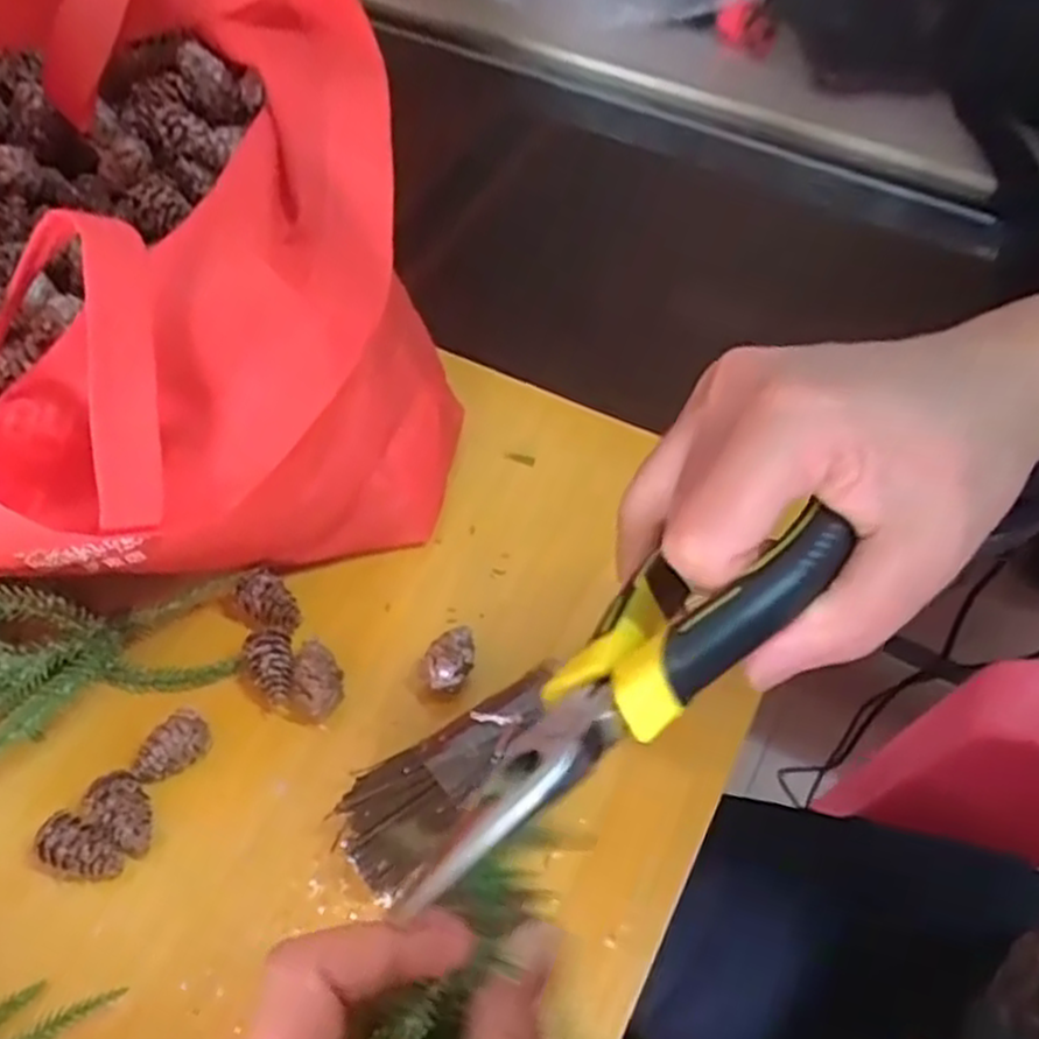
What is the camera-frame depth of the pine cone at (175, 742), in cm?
38.5
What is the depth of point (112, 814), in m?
0.363
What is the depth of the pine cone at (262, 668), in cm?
40.7
